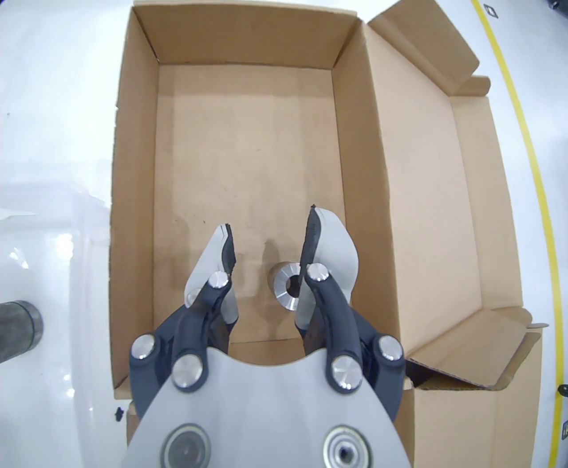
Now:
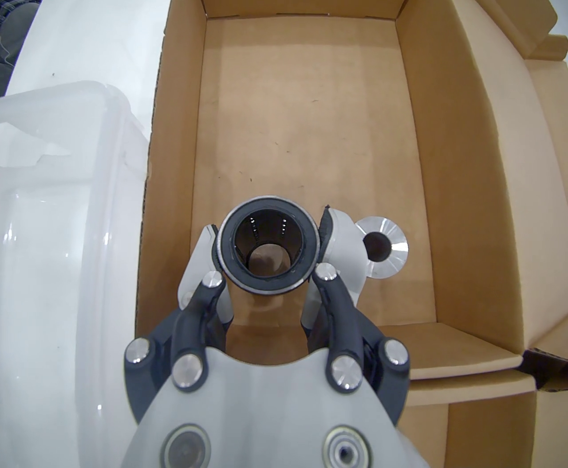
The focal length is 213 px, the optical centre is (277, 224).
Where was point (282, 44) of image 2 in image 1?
[229, 93]
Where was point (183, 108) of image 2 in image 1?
[139, 166]
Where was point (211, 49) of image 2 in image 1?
[164, 96]
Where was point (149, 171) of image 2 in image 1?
[113, 239]
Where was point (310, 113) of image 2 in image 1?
[254, 161]
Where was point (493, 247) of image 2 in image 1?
[383, 280]
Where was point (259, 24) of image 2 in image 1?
[208, 71]
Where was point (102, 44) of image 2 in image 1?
[55, 83]
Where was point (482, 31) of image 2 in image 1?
[396, 96]
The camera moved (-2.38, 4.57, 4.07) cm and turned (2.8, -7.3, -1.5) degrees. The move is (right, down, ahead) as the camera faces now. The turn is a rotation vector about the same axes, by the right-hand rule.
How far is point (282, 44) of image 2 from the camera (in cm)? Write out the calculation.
In image 1: (229, 93)
Lens distortion: too large to triangulate
Depth by eye ≈ 20.5 cm
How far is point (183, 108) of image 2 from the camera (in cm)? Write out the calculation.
In image 1: (139, 166)
Lens distortion: small
With the camera's turn undone = (139, 166) rotated by (-2.8, 7.3, 1.5) degrees = (177, 178)
Disparity in y = 178 − 108 = 70 px
Pixels from centre = 178 − 224 = -46 px
Depth = (focal length × move down − pixels from centre × move ahead) ÷ disparity = (213 × 4.57 − (-46) × 4.07) ÷ 70 = (973.41 − (-187.22)) ÷ 70 = 1160.63 ÷ 70 = 16.6 cm
